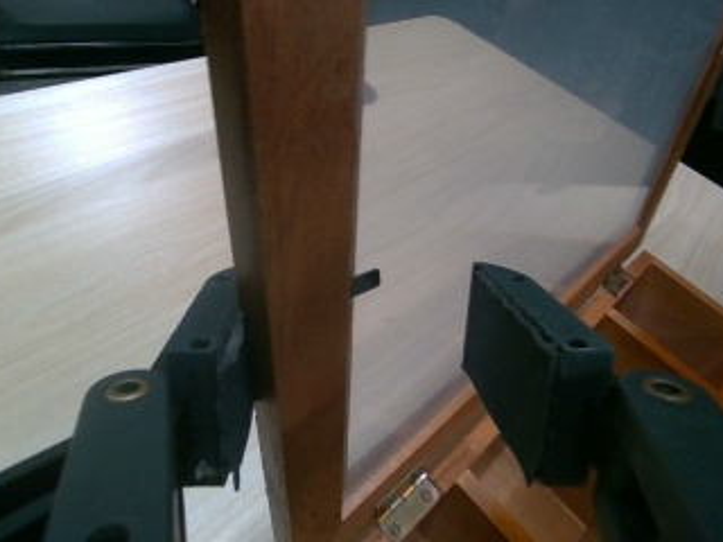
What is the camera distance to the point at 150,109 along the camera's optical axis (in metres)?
0.330

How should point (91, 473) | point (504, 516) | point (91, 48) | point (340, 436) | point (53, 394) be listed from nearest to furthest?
point (91, 473) < point (340, 436) < point (504, 516) < point (53, 394) < point (91, 48)

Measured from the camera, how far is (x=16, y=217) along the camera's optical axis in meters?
0.243

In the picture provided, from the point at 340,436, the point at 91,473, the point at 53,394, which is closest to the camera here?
the point at 91,473

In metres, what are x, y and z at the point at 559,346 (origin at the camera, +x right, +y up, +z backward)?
(0.029, -0.011, -0.074)

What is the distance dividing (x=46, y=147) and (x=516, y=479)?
0.317 meters

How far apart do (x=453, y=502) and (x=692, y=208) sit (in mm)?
404

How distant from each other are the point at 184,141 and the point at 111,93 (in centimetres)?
6.9

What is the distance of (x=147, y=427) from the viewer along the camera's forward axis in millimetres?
58

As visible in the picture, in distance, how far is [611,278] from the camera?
268 mm

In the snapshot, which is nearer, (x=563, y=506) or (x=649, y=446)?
(x=649, y=446)

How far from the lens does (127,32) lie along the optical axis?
818 mm

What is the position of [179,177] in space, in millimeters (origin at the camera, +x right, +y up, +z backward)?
(-113, 59, -296)

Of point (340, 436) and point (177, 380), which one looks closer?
point (177, 380)

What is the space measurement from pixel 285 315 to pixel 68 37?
932 mm

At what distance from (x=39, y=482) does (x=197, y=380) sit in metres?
0.023

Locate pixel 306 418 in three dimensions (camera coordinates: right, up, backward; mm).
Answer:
(-10, -26, -86)

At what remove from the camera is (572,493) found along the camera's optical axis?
0.754ft

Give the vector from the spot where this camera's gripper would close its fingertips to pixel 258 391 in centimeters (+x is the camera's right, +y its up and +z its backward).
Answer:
(-1.7, -1.4, 2.9)

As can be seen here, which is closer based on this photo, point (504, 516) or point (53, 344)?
point (504, 516)

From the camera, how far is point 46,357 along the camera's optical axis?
0.202m

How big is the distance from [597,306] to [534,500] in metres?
0.098

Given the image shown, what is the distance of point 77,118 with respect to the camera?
0.997ft

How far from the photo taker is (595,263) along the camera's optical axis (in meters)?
0.249

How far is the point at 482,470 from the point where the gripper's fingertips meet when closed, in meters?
0.155

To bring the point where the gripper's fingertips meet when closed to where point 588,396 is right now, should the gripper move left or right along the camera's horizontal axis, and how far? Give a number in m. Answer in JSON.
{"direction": "right", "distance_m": 0.033}

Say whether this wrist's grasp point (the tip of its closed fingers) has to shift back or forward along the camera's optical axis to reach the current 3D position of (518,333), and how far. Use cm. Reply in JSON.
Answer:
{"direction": "back", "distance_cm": 3.1}
